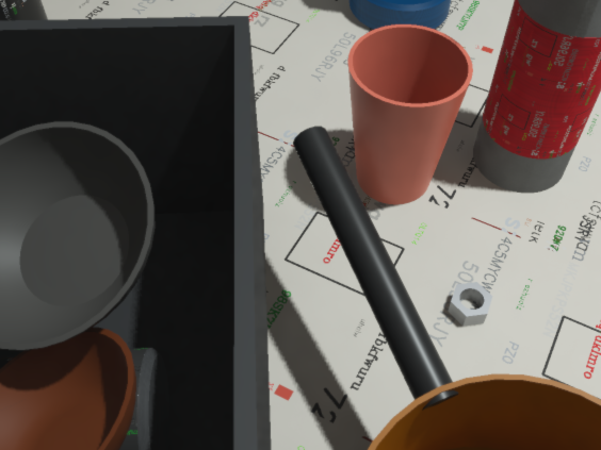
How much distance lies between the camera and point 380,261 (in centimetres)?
37.3

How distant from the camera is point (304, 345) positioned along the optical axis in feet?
1.521

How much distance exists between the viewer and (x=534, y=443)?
0.394 meters

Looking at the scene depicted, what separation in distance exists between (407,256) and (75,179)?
0.777 feet

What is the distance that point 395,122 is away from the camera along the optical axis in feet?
1.488

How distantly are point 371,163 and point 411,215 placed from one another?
5.7 centimetres

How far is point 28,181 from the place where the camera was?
391 millimetres

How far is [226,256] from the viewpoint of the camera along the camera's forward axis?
1.653ft

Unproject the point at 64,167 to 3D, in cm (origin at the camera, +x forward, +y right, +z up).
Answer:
(38.9, -12.8, 3.1)

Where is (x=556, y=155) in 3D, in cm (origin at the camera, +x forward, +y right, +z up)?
(51.0, 19.1, 5.2)

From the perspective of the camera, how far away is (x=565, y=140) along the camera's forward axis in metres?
0.498

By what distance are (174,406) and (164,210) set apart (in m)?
0.154

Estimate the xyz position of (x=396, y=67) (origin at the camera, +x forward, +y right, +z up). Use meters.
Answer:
(0.510, 0.071, 0.116)

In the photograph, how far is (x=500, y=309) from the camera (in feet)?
1.571

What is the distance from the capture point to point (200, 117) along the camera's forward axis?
45.2 cm
